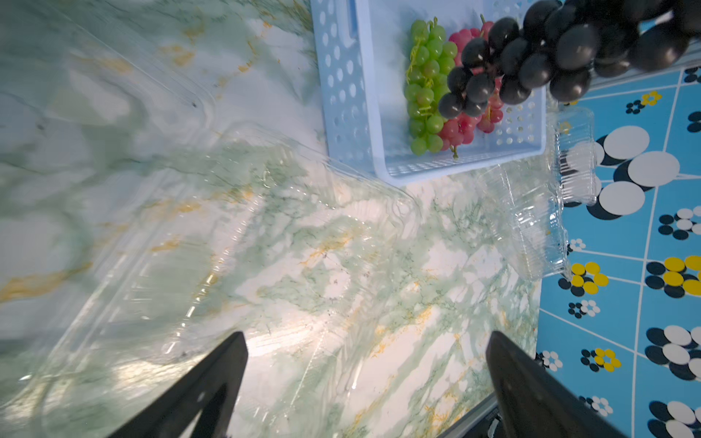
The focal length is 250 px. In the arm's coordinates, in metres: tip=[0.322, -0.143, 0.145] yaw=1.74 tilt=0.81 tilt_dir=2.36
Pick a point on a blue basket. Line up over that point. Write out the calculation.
Blue basket: pixel (361, 29)
Where the gripper would land: (253, 269)
Error right in the picture: about 0.048 m
Error up in the picture: about 0.158 m
Picture right, in the arm's axes = (cos(yaw), sin(yaw)) = (cos(1.74), sin(1.74)) = (-0.168, 0.986)
Picture up, in the arm's axes = (-sin(yaw), cos(yaw)) = (-0.986, -0.168)
Move = error right * picture right + error up * picture up = 0.048 * (-0.168, 0.986) + 0.158 * (-0.986, -0.168) = (-0.164, 0.021) m
New position = tip + move = (0.322, -0.143) + (-0.164, 0.021) = (0.158, -0.122) m
Distance to move = sqrt((-0.164)^2 + 0.021^2) = 0.165 m
Already lined up (within 0.02 m)? 0.165 >= 0.02, so no
